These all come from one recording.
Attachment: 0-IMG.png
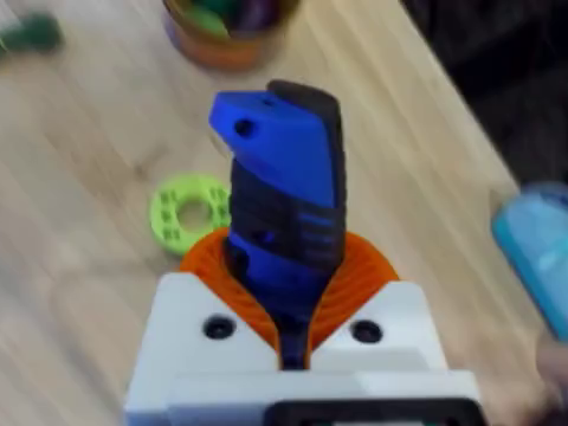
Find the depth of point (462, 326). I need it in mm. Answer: approx. 559 millimetres
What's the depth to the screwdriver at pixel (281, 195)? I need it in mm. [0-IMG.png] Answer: approx. 148 millimetres
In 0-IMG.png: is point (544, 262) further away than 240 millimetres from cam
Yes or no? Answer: yes
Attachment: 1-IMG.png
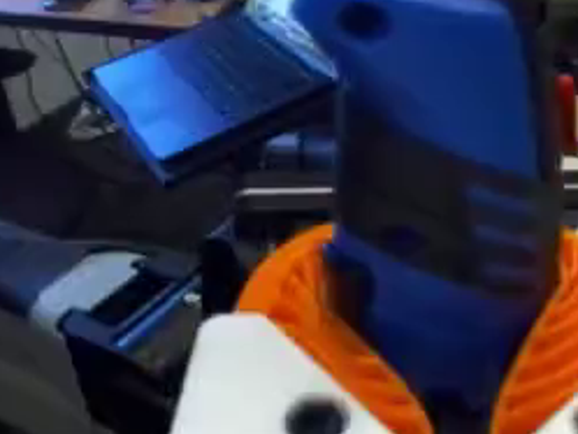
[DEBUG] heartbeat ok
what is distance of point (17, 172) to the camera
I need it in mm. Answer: approx. 1880 millimetres
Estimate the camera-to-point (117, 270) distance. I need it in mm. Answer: approx. 433 millimetres
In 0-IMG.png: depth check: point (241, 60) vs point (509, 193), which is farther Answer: point (509, 193)
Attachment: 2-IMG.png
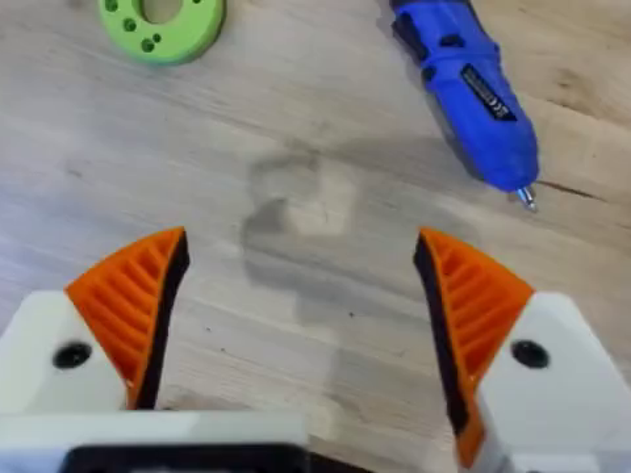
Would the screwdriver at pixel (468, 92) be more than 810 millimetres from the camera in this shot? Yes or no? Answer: no
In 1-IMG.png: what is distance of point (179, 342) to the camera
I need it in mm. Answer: approx. 389 millimetres
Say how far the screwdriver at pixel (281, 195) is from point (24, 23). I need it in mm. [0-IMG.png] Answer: approx. 391 millimetres
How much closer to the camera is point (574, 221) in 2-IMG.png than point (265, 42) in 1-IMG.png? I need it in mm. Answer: 830 millimetres
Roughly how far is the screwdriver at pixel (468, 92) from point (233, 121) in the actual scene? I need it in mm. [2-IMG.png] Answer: approx. 174 millimetres
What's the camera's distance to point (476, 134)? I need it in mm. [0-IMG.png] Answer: approx. 579 millimetres
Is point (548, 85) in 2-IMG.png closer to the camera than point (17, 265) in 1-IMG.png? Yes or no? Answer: yes
